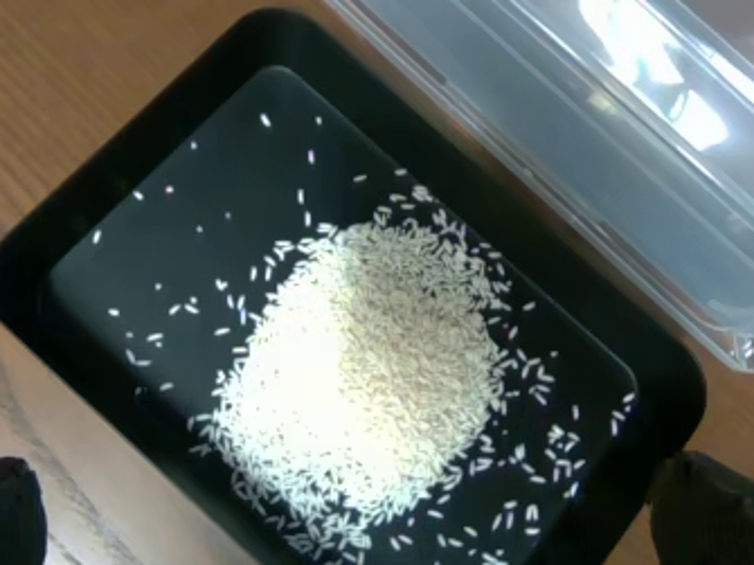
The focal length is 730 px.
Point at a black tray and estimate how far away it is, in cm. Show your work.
Position in the image: (199, 147)
Edges: (207, 513), (504, 190)
Size in the image = √((504 − 207)² + (513 − 190)²) = 439 px
True size ≈ 20.2 cm
Depth = focal length × true size ÷ size in the image = 730 × 20.2 ÷ 439 = 33.6 cm
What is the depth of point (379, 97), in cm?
35.8
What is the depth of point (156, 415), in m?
0.325
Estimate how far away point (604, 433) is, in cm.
34.8
